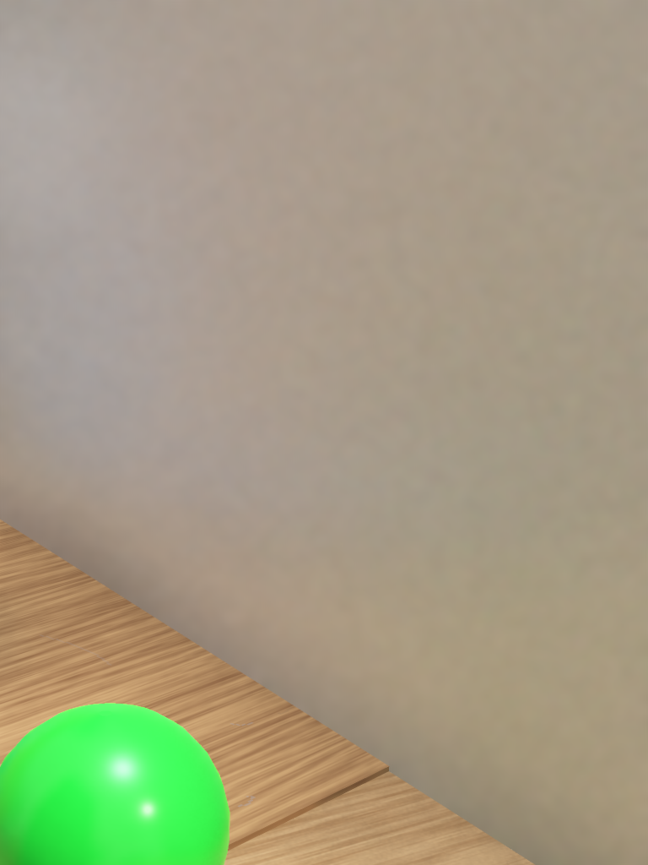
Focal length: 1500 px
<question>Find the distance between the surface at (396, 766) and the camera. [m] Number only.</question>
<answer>0.310</answer>
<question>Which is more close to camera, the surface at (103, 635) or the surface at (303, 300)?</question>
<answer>surface at (303, 300)</answer>
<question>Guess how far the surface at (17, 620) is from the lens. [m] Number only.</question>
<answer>0.389</answer>
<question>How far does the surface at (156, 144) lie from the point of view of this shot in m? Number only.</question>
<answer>0.365</answer>
